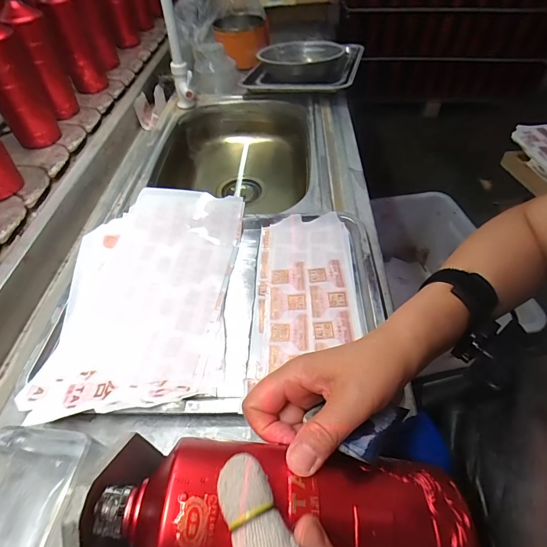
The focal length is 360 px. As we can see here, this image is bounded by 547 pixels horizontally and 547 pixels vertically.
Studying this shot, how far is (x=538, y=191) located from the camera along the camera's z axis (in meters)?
1.023

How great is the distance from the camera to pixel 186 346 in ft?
1.329

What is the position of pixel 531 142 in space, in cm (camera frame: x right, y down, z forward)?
(79.6, -40.5, 107.8)

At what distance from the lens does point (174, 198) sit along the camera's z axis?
53.6 centimetres

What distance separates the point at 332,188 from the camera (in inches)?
22.74

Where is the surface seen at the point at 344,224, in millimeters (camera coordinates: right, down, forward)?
(103, -71, 510)

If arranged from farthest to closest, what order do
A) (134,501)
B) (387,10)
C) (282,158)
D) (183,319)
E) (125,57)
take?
1. (387,10)
2. (125,57)
3. (282,158)
4. (183,319)
5. (134,501)

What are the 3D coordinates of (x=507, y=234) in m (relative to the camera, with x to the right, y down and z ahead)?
(0.216, -0.037, 0.327)

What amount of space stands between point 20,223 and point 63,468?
381mm

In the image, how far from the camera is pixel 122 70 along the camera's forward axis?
2.942ft

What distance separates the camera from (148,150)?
2.249 ft

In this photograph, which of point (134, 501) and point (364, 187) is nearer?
point (134, 501)

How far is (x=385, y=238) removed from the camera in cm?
134.8

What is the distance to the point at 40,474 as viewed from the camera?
0.296m

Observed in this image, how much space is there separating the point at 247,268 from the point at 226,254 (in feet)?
0.125

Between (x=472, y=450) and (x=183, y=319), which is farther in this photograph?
(x=183, y=319)

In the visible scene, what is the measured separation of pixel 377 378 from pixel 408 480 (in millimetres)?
62

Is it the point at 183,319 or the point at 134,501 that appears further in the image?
the point at 183,319

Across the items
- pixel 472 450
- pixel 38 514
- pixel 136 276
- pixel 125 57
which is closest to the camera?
pixel 38 514

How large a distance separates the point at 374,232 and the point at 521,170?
0.850 metres

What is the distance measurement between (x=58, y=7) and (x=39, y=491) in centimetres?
84.7

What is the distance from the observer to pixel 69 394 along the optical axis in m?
0.364

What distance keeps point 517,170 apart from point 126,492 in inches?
49.40
